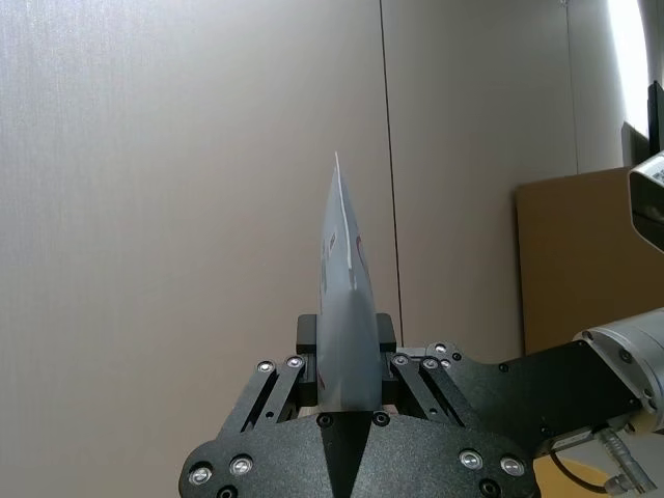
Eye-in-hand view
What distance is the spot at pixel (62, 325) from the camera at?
The camera is 344 mm from the spot at pixel (62, 325).
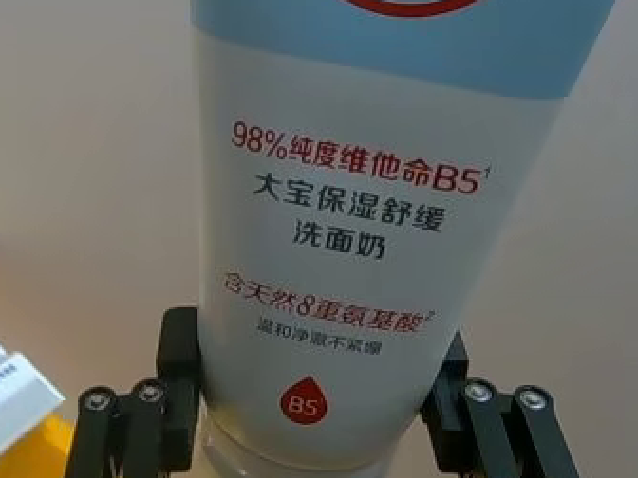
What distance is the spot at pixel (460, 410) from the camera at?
The camera is 153 mm from the spot at pixel (460, 410).
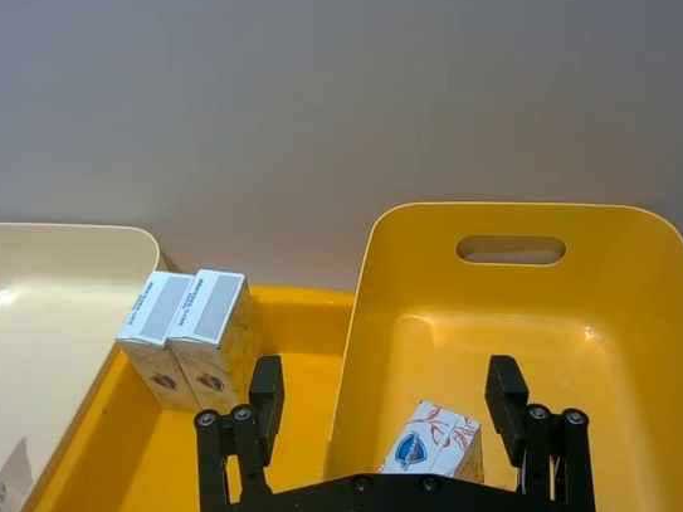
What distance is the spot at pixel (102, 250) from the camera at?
The camera is 465 mm from the spot at pixel (102, 250).
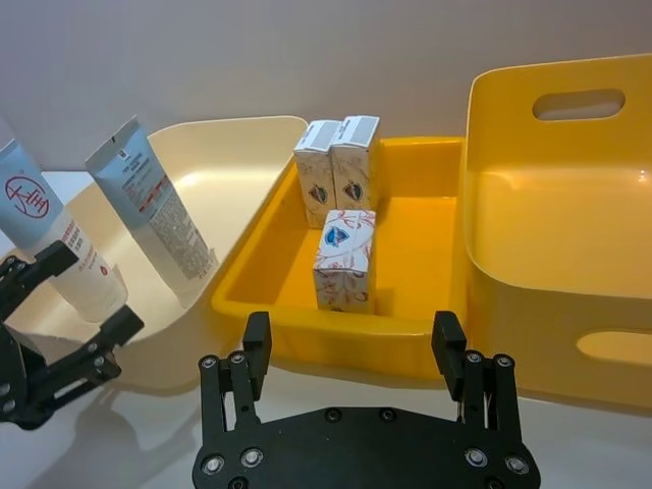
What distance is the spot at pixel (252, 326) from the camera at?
The camera is 161 mm from the spot at pixel (252, 326).
